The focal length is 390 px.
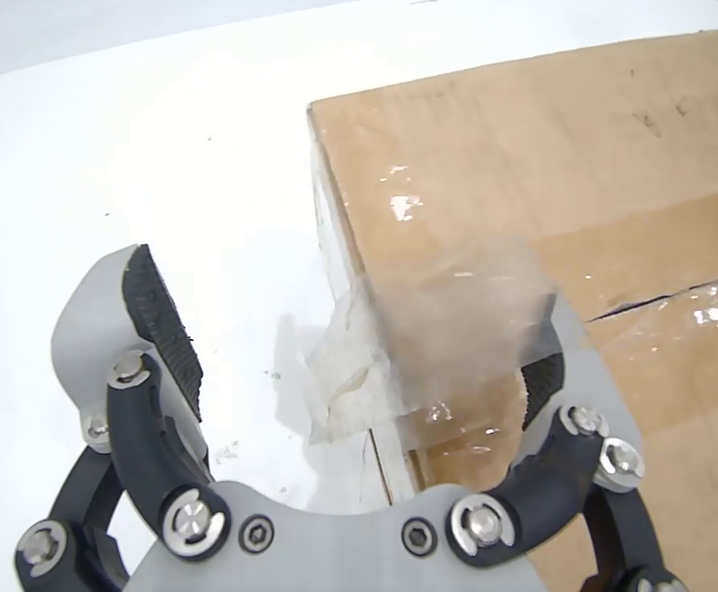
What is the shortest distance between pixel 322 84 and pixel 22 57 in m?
1.30

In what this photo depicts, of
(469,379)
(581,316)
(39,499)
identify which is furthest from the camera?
(39,499)

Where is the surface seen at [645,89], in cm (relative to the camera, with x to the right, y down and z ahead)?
(13.7, -9.8, 17.7)

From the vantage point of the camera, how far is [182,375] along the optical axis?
0.313 ft

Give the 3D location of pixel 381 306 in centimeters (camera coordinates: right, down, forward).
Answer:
(0.7, 0.3, 12.6)

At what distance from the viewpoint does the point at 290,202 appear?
0.32 meters

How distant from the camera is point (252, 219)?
12.41 inches

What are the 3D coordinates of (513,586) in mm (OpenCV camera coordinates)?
(23, 43, 59)

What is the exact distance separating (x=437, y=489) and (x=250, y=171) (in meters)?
0.32

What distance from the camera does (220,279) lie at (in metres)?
0.30

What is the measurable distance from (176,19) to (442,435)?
143.3 cm

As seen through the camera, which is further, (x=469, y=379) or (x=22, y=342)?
(x=22, y=342)

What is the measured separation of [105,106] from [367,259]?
34.9 centimetres

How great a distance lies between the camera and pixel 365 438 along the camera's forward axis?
28.2 centimetres

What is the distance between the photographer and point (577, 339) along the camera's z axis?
0.342 ft

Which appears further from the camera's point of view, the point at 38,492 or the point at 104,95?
the point at 104,95

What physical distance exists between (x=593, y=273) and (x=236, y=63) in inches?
14.32

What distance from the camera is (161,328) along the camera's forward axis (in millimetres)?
93

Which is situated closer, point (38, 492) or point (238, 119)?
point (38, 492)

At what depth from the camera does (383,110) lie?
162 millimetres

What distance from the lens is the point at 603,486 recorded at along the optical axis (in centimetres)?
8.2

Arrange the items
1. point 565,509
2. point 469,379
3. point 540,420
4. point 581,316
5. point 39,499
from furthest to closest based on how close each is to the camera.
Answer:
point 39,499
point 581,316
point 469,379
point 540,420
point 565,509

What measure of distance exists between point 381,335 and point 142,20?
57.11 inches
